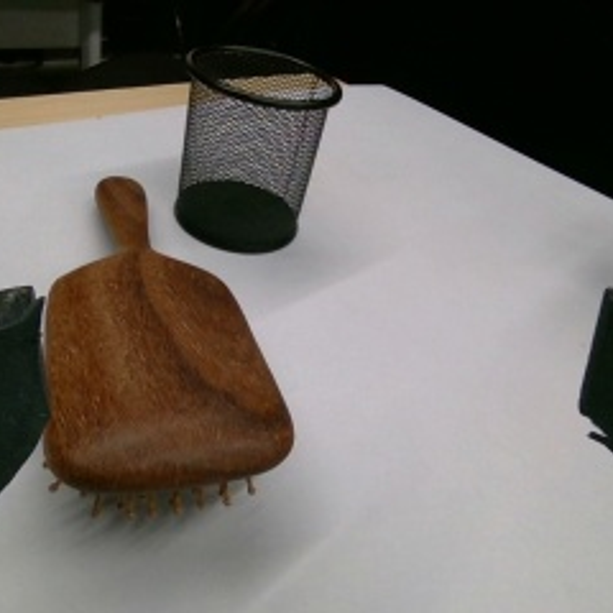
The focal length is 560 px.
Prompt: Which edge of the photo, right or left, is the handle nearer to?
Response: left

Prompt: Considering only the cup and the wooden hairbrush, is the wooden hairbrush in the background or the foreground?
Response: the foreground

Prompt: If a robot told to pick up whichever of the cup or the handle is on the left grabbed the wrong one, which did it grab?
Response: the cup

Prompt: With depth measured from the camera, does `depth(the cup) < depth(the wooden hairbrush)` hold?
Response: no

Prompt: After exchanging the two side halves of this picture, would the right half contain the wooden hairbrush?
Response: yes

